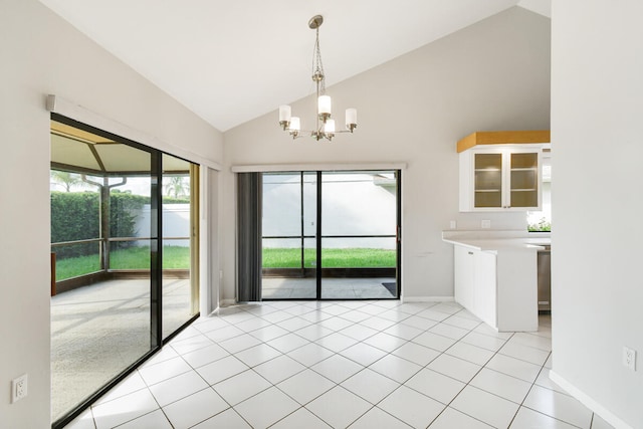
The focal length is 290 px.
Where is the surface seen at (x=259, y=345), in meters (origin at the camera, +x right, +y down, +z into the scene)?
(-0.61, 1.30, 2.89)

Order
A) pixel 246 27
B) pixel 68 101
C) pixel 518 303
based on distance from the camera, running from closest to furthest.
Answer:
1. pixel 68 101
2. pixel 246 27
3. pixel 518 303

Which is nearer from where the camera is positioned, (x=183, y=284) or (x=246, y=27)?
(x=246, y=27)

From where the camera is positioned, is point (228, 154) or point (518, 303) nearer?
point (518, 303)

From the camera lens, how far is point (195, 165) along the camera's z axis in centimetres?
366

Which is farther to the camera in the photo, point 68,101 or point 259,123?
point 259,123

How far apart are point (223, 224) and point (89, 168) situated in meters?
2.21

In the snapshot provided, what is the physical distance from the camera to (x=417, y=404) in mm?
1985

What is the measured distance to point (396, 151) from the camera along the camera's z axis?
418cm

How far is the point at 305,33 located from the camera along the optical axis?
9.23 feet

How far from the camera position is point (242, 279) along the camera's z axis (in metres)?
4.23

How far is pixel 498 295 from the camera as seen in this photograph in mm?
3201

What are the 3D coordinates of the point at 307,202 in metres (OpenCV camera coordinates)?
(-0.20, -0.18, 4.30)

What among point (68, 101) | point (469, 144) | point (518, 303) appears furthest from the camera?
point (469, 144)

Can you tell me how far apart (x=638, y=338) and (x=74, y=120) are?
3.60 m

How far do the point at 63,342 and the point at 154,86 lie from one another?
2087 mm

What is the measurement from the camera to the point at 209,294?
12.4ft

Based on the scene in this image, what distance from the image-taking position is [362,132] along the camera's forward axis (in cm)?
417

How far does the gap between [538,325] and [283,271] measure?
3.30 meters

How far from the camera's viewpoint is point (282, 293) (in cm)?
445

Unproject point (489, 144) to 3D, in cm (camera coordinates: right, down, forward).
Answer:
(212, -89, 367)

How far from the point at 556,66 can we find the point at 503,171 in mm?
1772

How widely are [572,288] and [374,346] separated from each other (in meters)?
1.68
